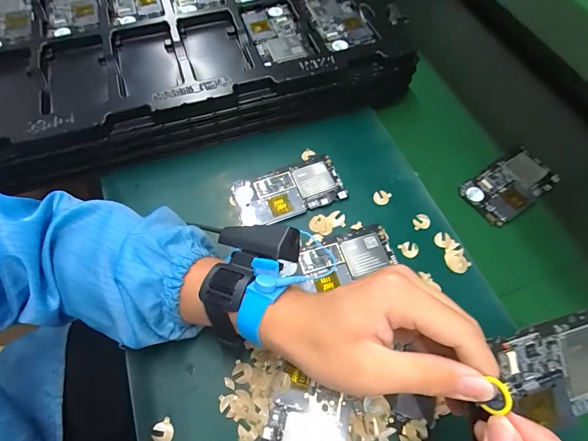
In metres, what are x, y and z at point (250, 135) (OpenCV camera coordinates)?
(-0.057, -0.111, 0.443)

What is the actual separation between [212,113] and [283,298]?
0.810ft

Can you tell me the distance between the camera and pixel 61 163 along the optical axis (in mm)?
379

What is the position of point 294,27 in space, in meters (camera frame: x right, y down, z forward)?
(0.001, -0.262, 0.458)

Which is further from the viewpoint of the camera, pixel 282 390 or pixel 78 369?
pixel 78 369

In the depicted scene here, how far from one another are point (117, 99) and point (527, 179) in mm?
502

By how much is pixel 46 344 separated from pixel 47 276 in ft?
0.696

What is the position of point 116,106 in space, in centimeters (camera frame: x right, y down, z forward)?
(-19.4, -12.5, 37.0)

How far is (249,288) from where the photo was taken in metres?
0.251

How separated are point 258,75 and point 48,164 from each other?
25.6cm

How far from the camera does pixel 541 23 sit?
1216mm

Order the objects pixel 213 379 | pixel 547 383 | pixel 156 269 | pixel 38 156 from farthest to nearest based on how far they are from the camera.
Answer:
pixel 38 156 → pixel 213 379 → pixel 156 269 → pixel 547 383

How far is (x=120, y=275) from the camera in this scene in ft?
0.855

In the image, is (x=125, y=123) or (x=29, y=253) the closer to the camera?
(x=29, y=253)

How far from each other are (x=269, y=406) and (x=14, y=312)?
23.4 centimetres

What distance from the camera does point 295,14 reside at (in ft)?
1.537

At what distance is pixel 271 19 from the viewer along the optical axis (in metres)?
0.464

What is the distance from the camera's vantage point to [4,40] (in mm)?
431

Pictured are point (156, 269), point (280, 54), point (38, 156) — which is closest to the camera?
point (156, 269)

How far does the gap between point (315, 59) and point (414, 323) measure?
0.339 meters

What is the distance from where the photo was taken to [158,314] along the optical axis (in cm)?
26.7

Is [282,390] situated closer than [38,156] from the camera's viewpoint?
Yes

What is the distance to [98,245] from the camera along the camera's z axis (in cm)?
28.8
